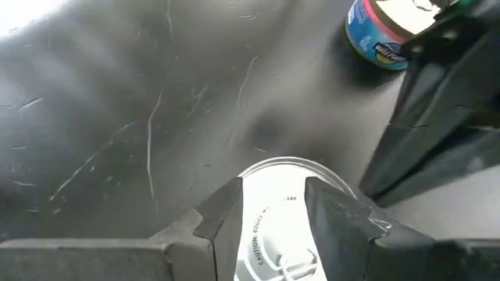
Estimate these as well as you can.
The lateral move that lines the hand up with the silver-lidded tin at column 278, row 257 is 0.5 centimetres right.
Seen from the hand camera, aiming at the silver-lidded tin at column 278, row 257 calls for a shift down.
The along-axis distance from the fingertips to the silver-lidded tin at column 278, row 257 works out to 1.9 centimetres.
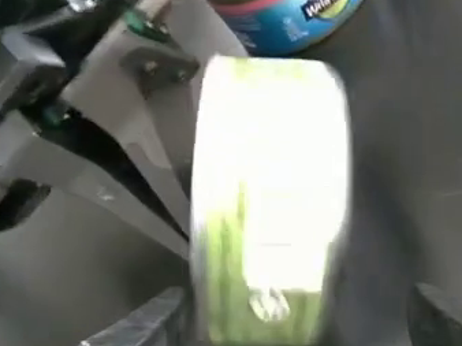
The lateral move that lines the hand up with the can at column 271, row 189 is 1.0 centimetres left.
Seen from the hand camera, aiming at the can at column 271, row 189 calls for a shift up.
The along-axis distance from the fingertips to the can at column 271, row 189 works out to 1.2 centimetres.
